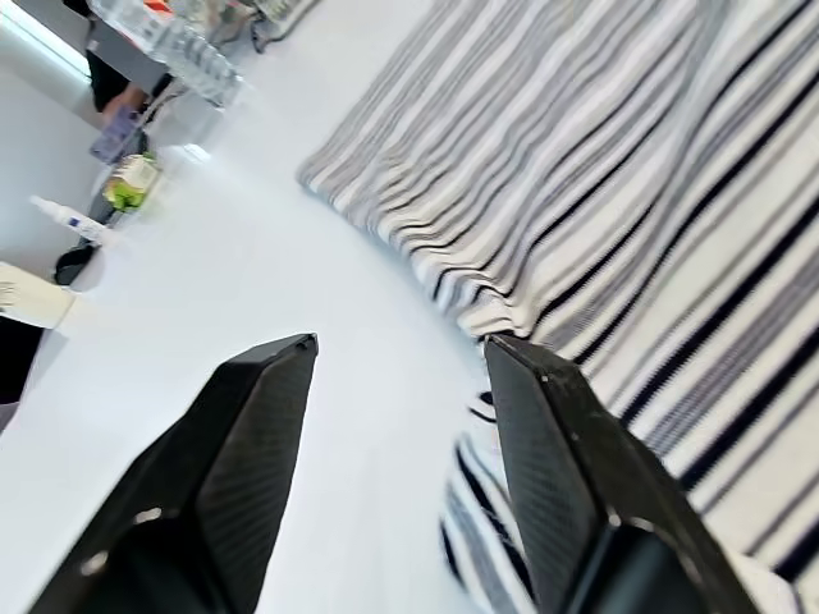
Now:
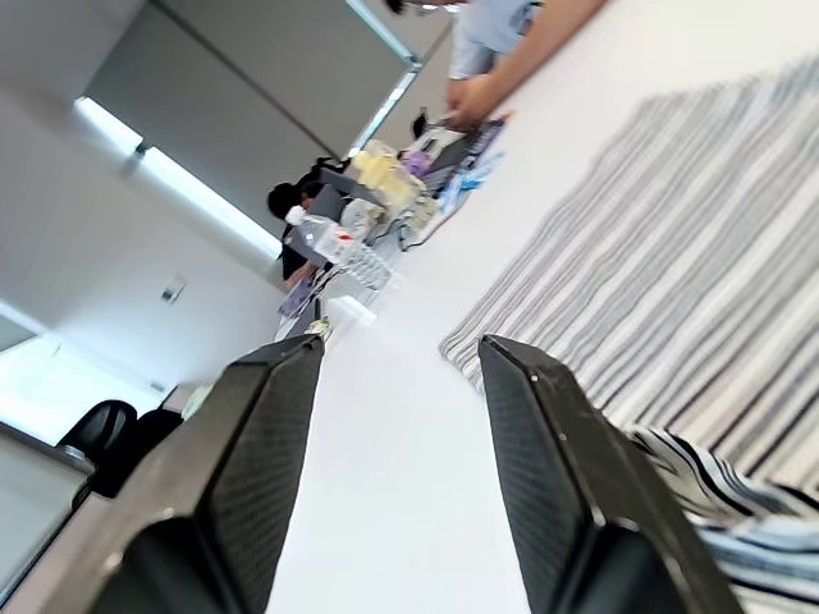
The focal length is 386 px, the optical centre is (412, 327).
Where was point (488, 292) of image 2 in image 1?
[376, 85]
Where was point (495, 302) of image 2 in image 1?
[388, 97]
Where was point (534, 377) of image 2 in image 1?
on the gripper
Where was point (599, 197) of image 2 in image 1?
out of view
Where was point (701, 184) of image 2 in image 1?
out of view
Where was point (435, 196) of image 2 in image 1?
out of view
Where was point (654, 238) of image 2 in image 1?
out of view
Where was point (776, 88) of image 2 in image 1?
out of view
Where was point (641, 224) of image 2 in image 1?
out of view
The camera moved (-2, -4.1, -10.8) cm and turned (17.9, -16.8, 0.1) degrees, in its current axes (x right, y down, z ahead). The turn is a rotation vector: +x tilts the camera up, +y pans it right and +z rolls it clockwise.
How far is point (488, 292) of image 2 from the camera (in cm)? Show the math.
In image 1: (376, 85)
Lens distortion: small
With the camera's turn undone = (376, 85) rotated by (-17.9, 16.8, -0.1) degrees = (488, 228)
Parallax in y = 228 - 292 = -64 px
Pixels from centre = 228 - 327 = -99 px
Depth = (focal length * move down - pixels from centre * move ahead) / parallax = (386 * (-4.1) - (-99) * (-10.8)) / (-64) = (-1582.6 - 1069.2) / (-64) = -2651.8 / (-64) = 41.4 cm
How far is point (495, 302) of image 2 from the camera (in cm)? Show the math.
In image 1: (388, 97)
Lens distortion: small
With the camera's turn undone = (388, 97) rotated by (-17.9, 16.8, -0.1) degrees = (499, 236)
Parallax in y = 236 - 302 = -66 px
Pixels from centre = 236 - 327 = -91 px
Depth = (focal length * move down - pixels from centre * move ahead) / parallax = (386 * (-4.1) - (-91) * (-10.8)) / (-66) = (-1582.6 - 982.8) / (-66) = -2565.4 / (-66) = 38.9 cm
